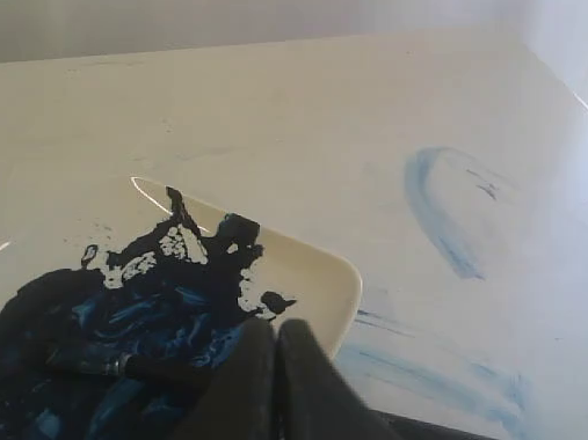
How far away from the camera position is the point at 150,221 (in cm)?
40.7

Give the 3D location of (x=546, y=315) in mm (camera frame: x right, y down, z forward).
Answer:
(140, 53, 329)

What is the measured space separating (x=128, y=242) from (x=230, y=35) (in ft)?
1.443

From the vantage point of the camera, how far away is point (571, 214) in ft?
1.302

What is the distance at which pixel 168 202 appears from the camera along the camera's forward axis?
41.0cm

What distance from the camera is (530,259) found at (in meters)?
0.365

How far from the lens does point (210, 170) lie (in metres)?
0.473

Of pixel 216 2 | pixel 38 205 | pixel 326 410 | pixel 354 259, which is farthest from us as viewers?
pixel 216 2

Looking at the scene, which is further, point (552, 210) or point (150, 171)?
point (150, 171)

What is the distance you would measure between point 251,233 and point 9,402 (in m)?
0.169

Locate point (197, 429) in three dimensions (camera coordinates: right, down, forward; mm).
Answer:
(-13, 29, 80)

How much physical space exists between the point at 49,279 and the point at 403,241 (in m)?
0.235

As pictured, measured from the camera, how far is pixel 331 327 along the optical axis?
31.1 centimetres

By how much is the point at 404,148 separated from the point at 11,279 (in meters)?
0.315

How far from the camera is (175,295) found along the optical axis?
35.1cm

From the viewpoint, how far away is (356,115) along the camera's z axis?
0.532 metres

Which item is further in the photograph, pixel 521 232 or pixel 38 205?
pixel 38 205

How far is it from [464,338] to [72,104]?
0.466 metres

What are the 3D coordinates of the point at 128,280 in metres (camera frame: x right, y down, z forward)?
(-0.107, 0.039, 0.364)

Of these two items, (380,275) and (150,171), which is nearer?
(380,275)

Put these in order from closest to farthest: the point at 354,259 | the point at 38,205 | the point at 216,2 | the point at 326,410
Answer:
the point at 326,410 → the point at 354,259 → the point at 38,205 → the point at 216,2

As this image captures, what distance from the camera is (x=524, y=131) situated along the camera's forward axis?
1.598 ft

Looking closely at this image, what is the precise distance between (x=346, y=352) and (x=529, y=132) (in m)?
0.279
